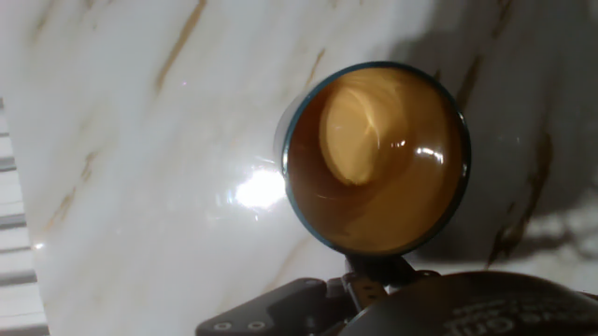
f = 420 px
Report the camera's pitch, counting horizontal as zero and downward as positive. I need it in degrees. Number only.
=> 84
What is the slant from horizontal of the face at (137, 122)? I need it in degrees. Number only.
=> 0
